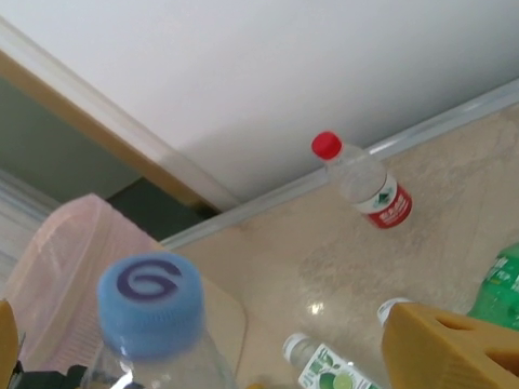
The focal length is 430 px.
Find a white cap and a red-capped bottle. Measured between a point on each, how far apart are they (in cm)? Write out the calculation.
White cap: at (298, 336), depth ≈ 53.2 cm
Red-capped bottle: at (363, 179), depth ≈ 50.3 cm
Difference in the image plane ≈ 20.9 cm
Depth difference = 53.2 - 50.3 = 2.9 cm
Straight-line distance = √(difference in the image plane² + depth difference²) = √(20.9² + 2.9²) = 21.1 cm
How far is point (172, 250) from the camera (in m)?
0.954
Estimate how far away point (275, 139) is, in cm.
79.1
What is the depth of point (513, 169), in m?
0.489
